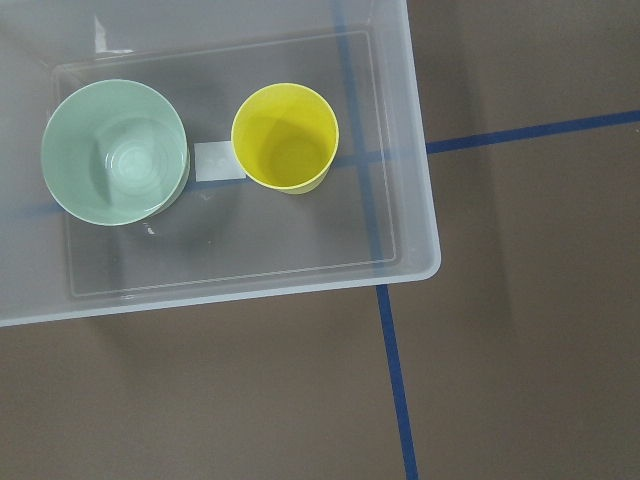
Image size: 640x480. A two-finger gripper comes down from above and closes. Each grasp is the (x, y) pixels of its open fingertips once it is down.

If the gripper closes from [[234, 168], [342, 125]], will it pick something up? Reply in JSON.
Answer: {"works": true}

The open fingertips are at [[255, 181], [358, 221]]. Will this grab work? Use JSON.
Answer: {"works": false, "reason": "finger_hits_object"}

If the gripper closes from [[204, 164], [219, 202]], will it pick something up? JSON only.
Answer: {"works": false, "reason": "finger_hits_object"}

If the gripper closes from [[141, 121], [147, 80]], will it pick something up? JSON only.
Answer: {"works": true}

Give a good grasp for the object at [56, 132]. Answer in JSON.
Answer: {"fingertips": [[119, 129], [121, 76]]}

